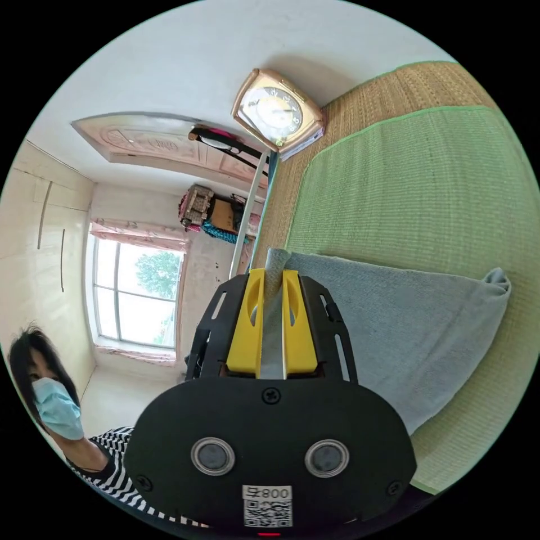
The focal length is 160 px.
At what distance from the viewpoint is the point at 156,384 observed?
2.735 meters

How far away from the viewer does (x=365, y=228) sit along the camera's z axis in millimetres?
315

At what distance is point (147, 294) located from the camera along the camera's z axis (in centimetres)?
266.8

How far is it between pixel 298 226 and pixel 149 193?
3042 millimetres

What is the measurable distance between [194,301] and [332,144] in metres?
3.277

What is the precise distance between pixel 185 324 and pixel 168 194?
2578 millimetres

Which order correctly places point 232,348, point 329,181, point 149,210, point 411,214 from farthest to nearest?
point 149,210
point 329,181
point 411,214
point 232,348

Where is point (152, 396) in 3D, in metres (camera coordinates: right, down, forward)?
(-2.893, 2.906, 2.450)

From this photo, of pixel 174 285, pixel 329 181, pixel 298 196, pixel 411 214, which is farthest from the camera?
pixel 174 285

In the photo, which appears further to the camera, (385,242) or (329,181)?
(329,181)

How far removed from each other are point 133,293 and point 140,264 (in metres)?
0.672

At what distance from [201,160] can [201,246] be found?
1.694 metres

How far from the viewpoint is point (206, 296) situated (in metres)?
3.048

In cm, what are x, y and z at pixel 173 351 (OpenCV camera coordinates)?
(-234.4, 180.4, 304.3)

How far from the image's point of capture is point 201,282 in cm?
294.6

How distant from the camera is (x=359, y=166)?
0.331m

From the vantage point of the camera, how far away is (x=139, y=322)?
2.689 meters

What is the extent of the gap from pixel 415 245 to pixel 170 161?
7.401 ft

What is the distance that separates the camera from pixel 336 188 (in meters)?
0.404

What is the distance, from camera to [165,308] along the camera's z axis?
2.909 m

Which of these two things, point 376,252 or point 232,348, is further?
point 376,252

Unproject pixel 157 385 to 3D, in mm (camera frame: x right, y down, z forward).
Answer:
(-2877, 2737, 2746)

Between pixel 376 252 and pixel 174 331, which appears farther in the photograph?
pixel 174 331
